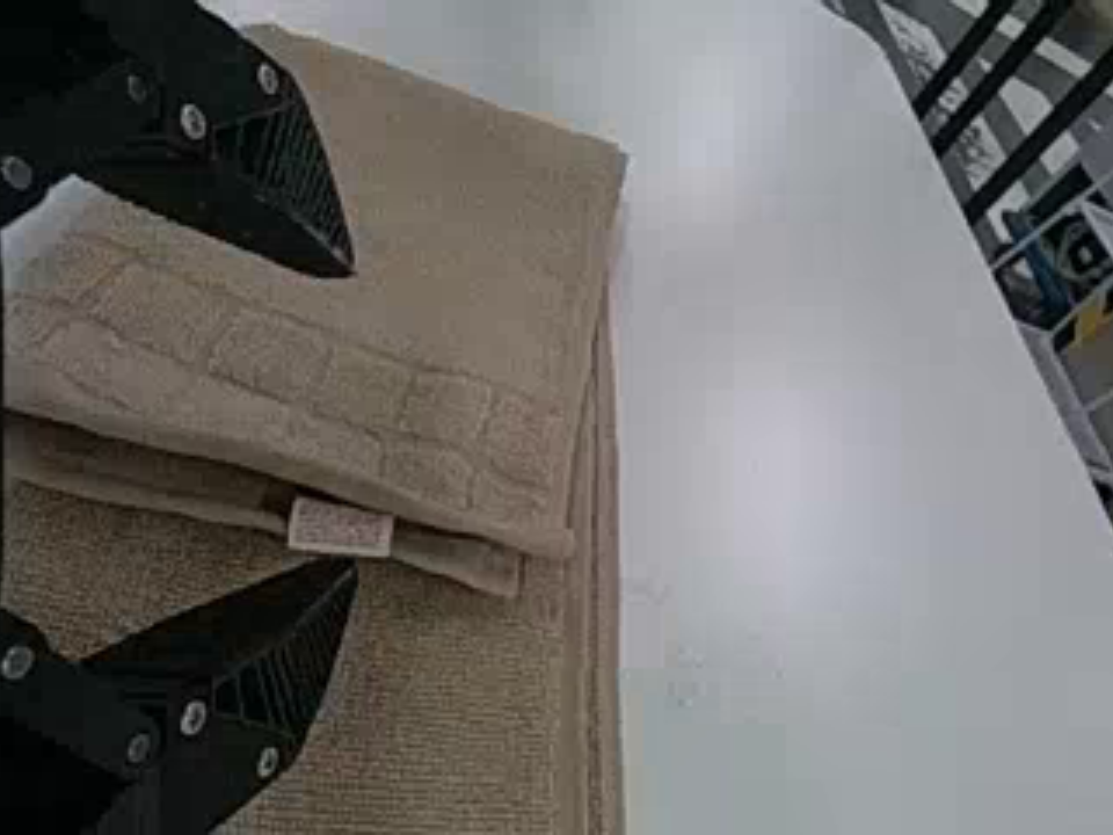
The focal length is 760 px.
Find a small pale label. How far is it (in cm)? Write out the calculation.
Location: (332, 530)
Opposite edges: (289, 522), (389, 535)
Size in pixels = sqrt((389 - 289)^2 + (535 - 522)^2) = 101 px
Real size ≈ 2.8 cm
Distance = focal length * real size / size in pixels = 760 * 2.8 / 101 = 21.1 cm
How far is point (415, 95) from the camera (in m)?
0.343
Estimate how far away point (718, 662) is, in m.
0.262
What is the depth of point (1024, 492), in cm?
40.5
